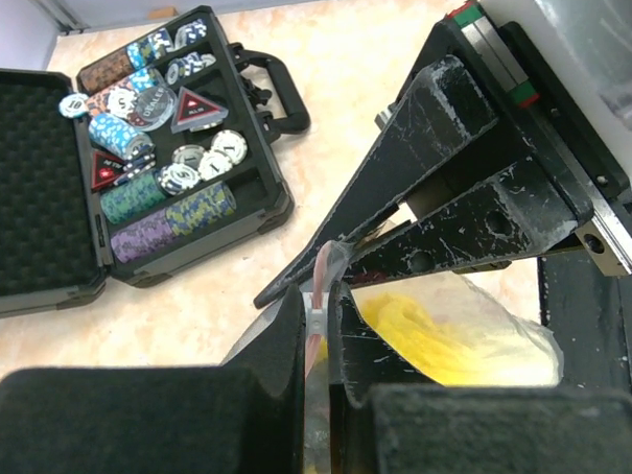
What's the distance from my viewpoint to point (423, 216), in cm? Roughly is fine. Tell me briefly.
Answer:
The camera is separated from point (423, 216) by 14 cm.
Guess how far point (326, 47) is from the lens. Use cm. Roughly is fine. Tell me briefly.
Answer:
From the viewpoint of this photo, point (326, 47) is 59 cm away.
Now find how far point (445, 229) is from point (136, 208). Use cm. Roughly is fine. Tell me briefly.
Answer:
From point (136, 208) to point (445, 229) it is 44 cm.
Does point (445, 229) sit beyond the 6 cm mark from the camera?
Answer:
yes
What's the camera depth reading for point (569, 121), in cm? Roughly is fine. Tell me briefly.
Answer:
Seen from the camera, point (569, 121) lies at a depth of 12 cm.
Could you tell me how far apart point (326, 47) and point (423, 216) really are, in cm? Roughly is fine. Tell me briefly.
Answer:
The estimated distance from point (423, 216) to point (326, 47) is 51 cm.
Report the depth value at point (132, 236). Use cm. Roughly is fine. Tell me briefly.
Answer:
Point (132, 236) sits 48 cm from the camera.
